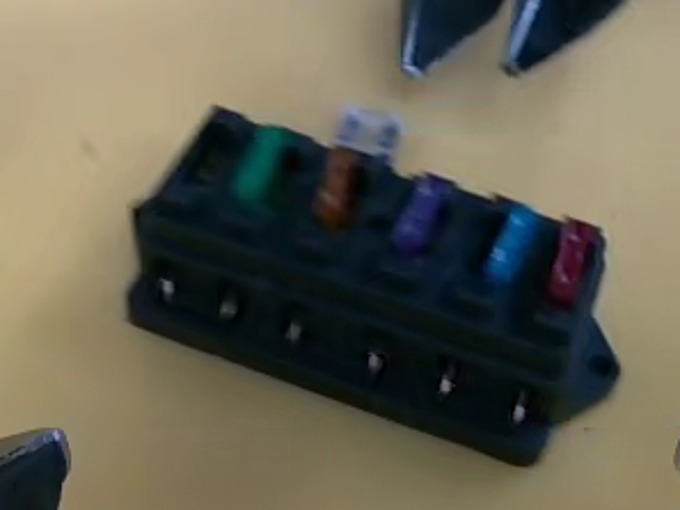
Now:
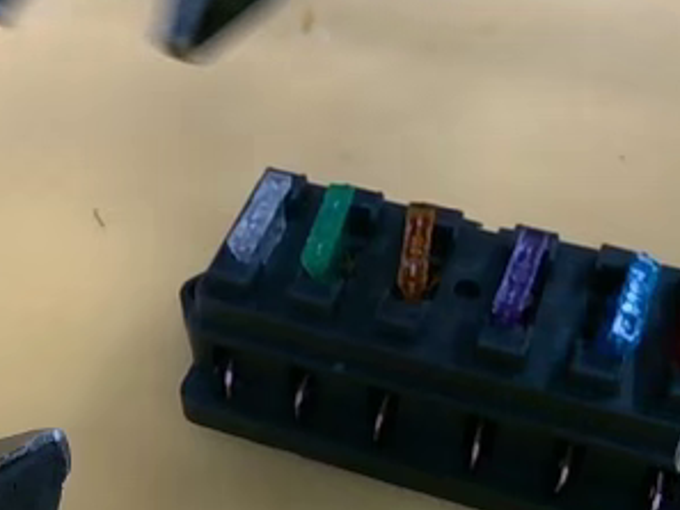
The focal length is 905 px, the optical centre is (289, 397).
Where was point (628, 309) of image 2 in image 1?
[507, 248]
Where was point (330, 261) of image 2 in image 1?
[262, 191]
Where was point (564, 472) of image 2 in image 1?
[445, 384]
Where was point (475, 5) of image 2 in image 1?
out of view
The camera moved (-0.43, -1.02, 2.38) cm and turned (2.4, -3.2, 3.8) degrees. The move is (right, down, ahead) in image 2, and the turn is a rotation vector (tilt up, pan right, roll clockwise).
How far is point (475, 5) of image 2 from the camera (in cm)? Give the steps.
Match in image 1: out of view, so can't triangulate
Estimated depth ≈ 24.3 cm
